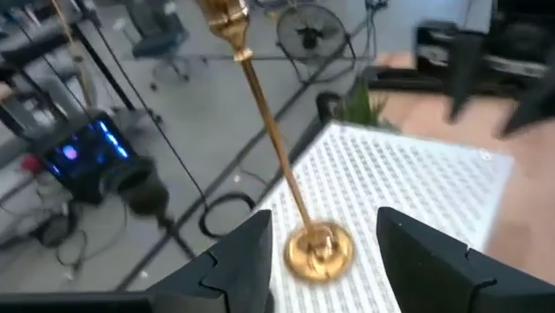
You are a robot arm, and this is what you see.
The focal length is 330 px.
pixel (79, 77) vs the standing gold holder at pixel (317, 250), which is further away pixel (79, 77)
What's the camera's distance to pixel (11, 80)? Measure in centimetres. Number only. 246.6
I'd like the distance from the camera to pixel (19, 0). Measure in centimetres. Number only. 218.9
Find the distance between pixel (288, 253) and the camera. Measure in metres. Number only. 0.307
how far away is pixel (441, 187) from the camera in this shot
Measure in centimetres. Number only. 31.3
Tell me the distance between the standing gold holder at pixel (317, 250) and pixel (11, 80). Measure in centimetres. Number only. 301.2
